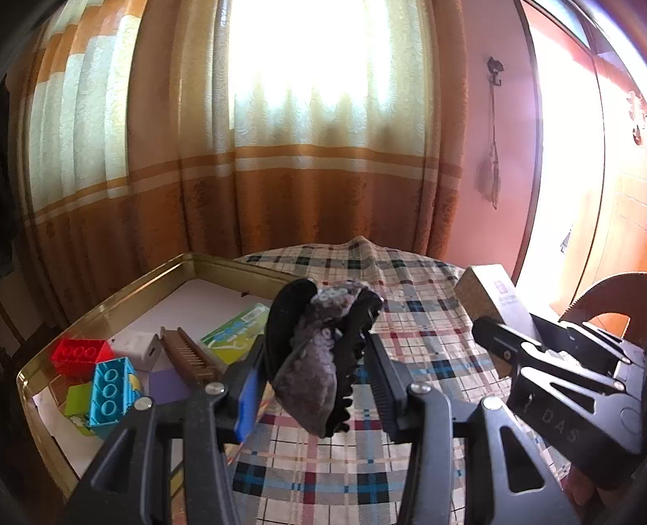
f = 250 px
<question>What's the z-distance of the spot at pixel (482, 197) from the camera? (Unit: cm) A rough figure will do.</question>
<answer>74 centimetres</answer>
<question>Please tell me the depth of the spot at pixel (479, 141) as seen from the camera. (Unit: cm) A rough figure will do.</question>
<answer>67 centimetres</answer>
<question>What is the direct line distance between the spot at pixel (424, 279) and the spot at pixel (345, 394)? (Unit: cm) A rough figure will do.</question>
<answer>31 centimetres</answer>
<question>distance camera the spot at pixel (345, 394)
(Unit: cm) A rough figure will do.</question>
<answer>9 centimetres</answer>
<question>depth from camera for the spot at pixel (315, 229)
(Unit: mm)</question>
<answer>689 millimetres</answer>
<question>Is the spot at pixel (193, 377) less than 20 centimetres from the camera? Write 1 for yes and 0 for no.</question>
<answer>1</answer>
